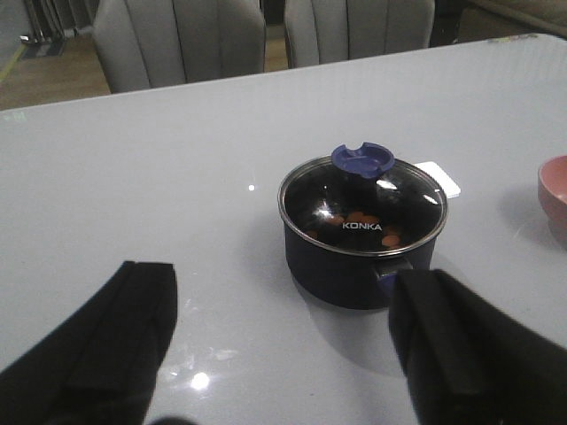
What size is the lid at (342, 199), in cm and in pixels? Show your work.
Real span: about 16.7 cm
Edges: (279, 199), (446, 199)
Span in pixels = 446 - 279 = 167 px
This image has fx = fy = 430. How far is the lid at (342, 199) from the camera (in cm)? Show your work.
Distance = focal length * real span / span in pixels = 430 * 16.7 / 167 = 43.0 cm
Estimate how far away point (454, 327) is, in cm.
8.7
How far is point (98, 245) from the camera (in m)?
0.539
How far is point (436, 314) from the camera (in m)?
0.090
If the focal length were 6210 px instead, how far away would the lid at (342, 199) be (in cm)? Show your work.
Distance = focal length * real span / span in pixels = 6210 * 16.7 / 167 = 621.0 cm
